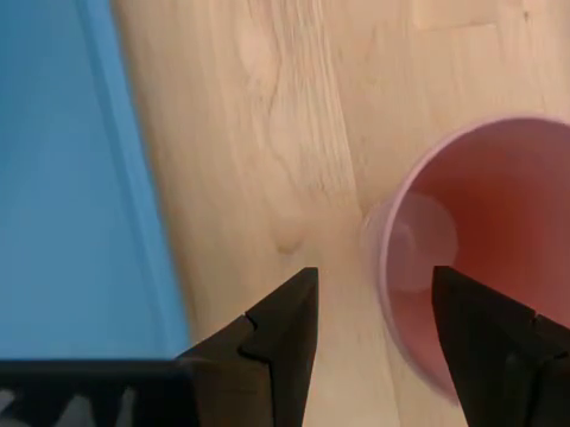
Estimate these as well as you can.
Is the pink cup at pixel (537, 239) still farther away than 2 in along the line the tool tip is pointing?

No.

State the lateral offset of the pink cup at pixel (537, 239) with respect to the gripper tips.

Right by 66 mm.

